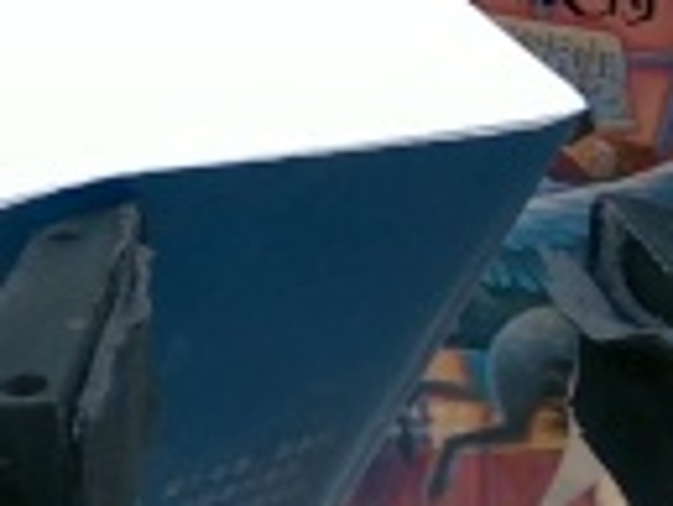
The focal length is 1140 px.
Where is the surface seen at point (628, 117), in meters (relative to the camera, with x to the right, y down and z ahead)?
(0.099, -0.047, 0.391)

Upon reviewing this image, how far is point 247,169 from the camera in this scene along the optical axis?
0.117m

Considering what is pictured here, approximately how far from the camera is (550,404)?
1.377 feet

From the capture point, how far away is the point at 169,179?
0.332 feet

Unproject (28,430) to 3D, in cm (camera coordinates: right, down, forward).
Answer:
(-1.8, 1.1, 6.7)

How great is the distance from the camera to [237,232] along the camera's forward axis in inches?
5.25

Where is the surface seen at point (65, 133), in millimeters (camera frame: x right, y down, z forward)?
(-24, -11, 99)

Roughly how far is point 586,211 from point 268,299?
27.1 centimetres

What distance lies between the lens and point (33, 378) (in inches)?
2.76

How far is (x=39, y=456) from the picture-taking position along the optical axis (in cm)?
6.8

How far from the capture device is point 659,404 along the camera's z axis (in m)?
0.092

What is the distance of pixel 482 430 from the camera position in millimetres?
409

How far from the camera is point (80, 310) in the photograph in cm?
7.8
